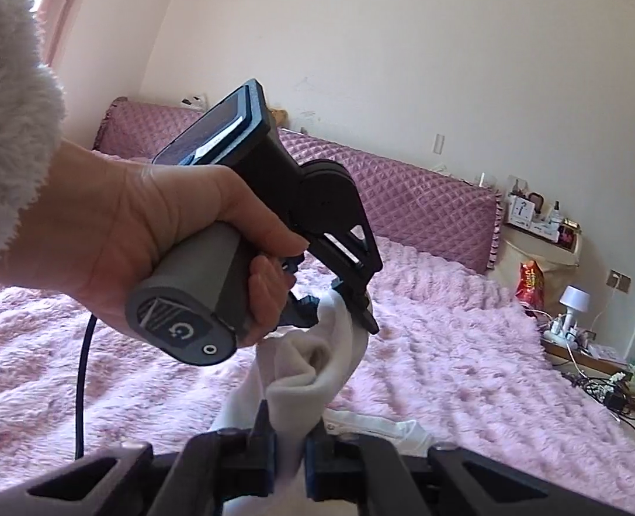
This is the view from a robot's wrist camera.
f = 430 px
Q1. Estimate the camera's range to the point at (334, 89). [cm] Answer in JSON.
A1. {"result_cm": 221.4}

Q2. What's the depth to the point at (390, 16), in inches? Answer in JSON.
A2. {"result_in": 83.7}

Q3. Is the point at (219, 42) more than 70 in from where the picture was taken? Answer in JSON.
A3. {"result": true}

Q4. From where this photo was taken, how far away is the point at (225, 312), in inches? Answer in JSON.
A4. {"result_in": 6.6}

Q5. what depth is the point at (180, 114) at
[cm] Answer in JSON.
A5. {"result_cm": 210.9}

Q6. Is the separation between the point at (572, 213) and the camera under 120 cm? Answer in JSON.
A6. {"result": false}

